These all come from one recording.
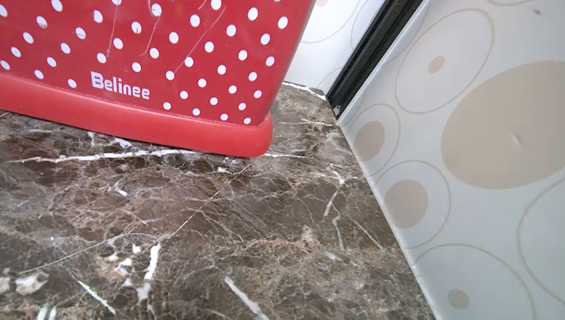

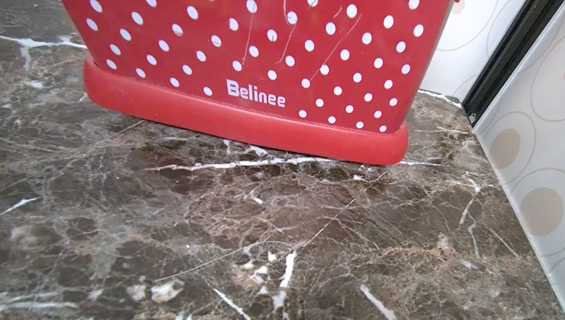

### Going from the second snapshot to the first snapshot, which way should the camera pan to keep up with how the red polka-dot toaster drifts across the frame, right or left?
Left

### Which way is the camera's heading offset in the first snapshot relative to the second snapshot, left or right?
Right

